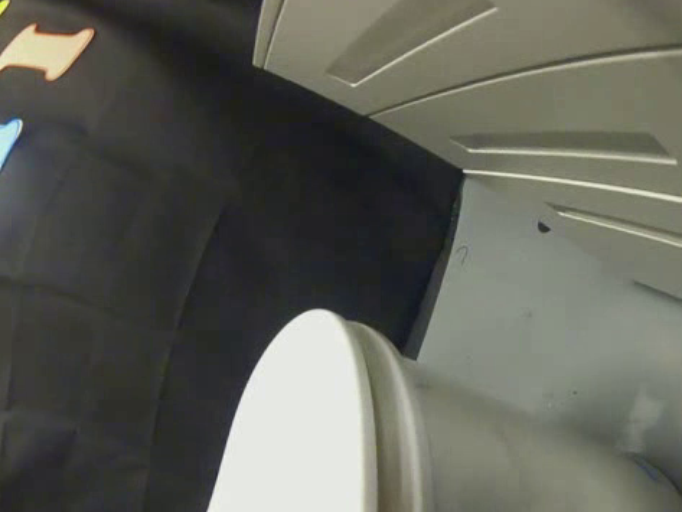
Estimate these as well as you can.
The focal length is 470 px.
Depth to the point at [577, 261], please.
25.5 in
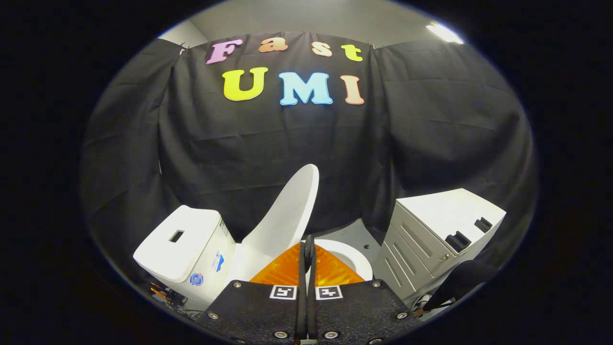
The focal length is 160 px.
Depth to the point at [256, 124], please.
36.9 in
